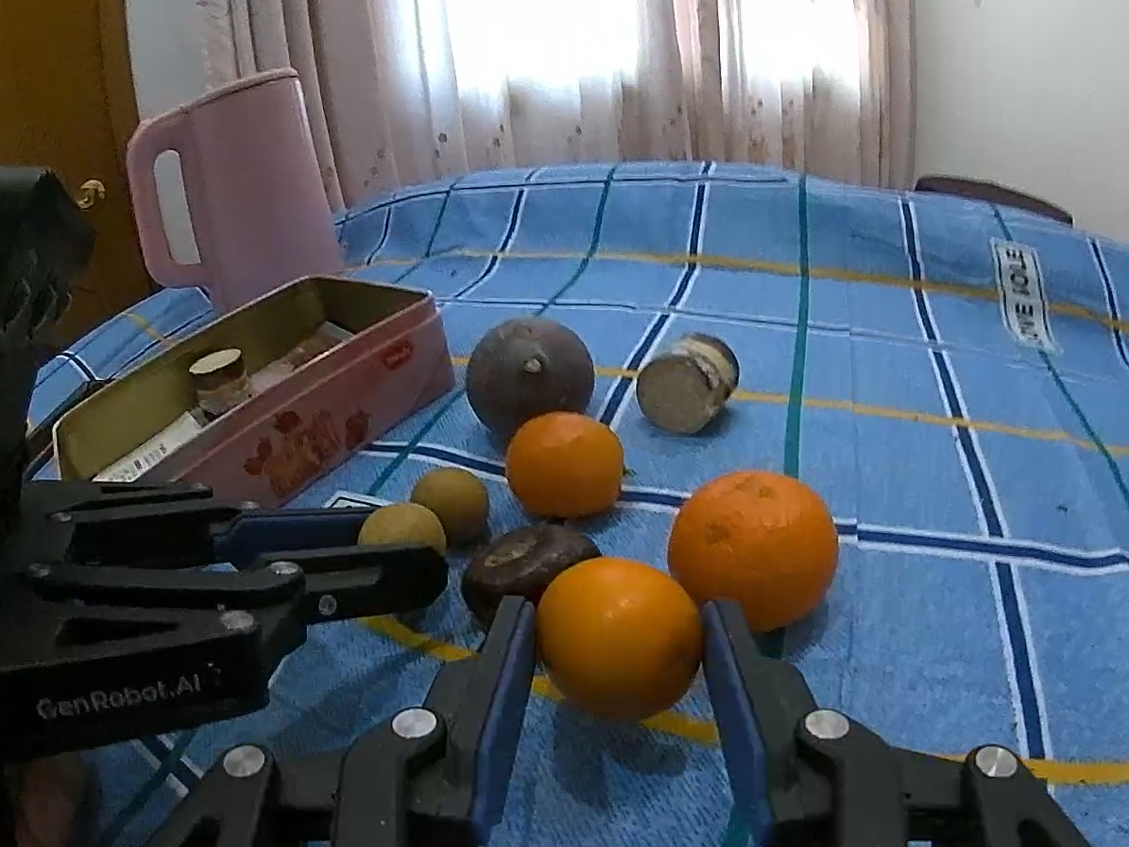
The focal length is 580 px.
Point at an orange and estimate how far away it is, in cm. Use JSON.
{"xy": [757, 539], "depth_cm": 14.0}
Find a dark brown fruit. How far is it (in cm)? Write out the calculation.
Location: (515, 564)
Edge pixels: (468, 607), (572, 528)
Size in the image = sqrt((572 - 468)**2 + (607 - 528)**2) = 131 px
Actual size ~ 3.5 cm
Distance = focal length * actual size / size in the image = 580 * 3.5 / 131 = 15.5 cm
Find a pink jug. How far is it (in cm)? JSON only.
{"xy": [258, 206], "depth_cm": 39.7}
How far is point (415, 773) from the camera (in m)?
0.07
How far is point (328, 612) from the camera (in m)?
0.12
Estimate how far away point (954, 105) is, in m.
1.75
